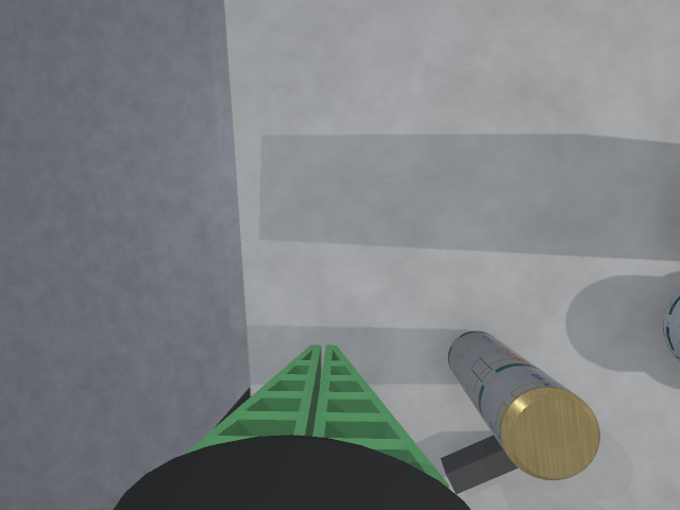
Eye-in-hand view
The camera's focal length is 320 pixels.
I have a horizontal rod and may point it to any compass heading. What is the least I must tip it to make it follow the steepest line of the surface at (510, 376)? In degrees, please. 90
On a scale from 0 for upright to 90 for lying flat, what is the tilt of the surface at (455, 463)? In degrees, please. 1
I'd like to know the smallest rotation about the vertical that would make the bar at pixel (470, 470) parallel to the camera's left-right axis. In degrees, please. 27
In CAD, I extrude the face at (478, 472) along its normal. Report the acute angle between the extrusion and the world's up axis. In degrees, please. 0
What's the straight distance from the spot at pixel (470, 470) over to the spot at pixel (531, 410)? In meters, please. 0.157
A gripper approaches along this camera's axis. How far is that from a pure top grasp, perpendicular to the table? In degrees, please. 5
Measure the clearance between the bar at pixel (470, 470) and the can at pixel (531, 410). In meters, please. 0.049
